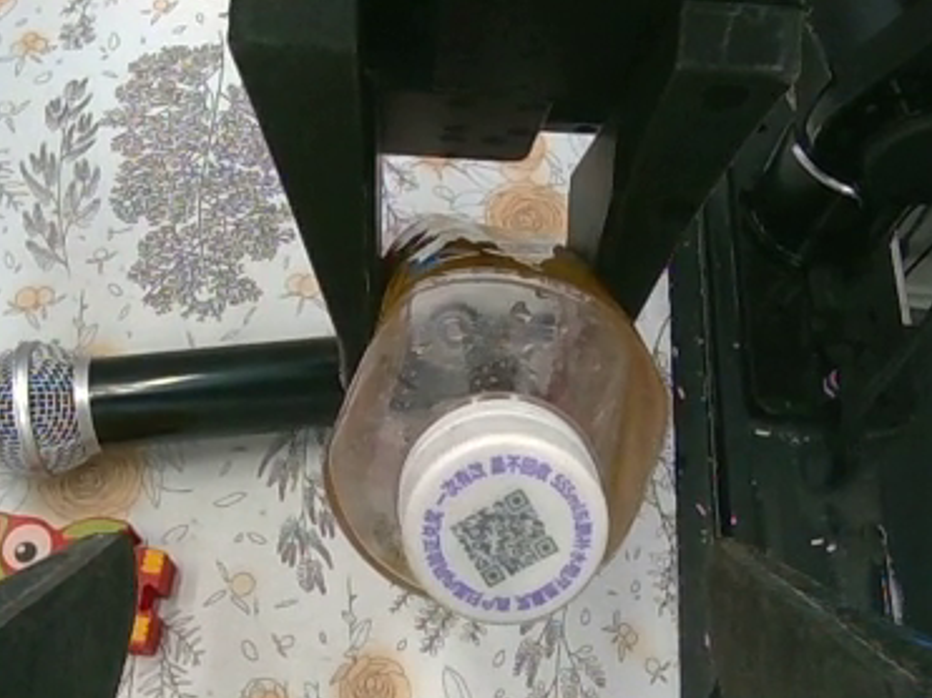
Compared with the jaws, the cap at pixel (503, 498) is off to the right.
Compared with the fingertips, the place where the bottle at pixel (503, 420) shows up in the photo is higher.
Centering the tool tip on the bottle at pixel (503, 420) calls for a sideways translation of 1.2cm right.
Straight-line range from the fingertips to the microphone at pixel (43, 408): 24.6cm.
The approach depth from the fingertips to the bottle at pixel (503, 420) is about 1.0cm.
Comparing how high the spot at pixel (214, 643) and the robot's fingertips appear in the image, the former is lower.
